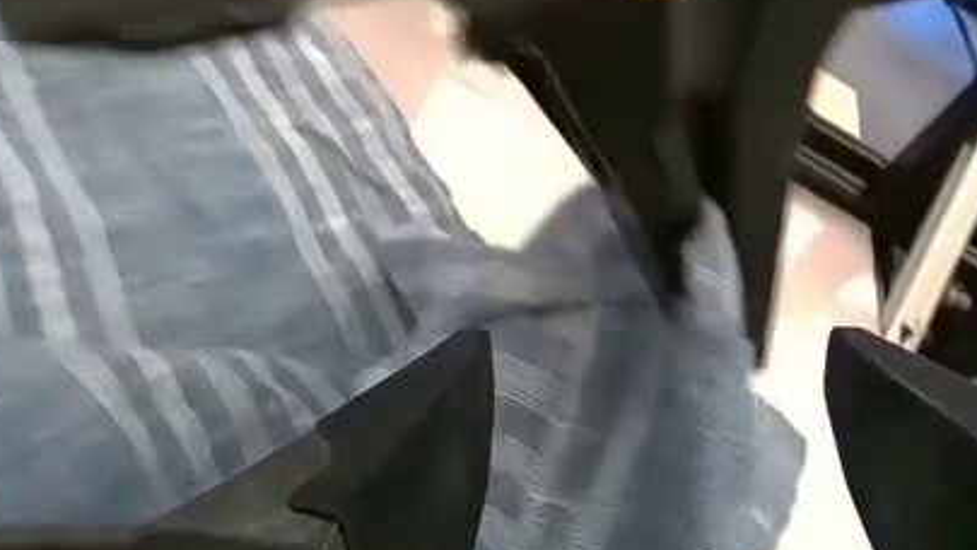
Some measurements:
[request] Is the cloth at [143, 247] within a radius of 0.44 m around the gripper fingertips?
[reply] Yes
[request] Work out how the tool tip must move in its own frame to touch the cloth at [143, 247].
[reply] Left 0.170 m, down 0.044 m, forward 0.161 m
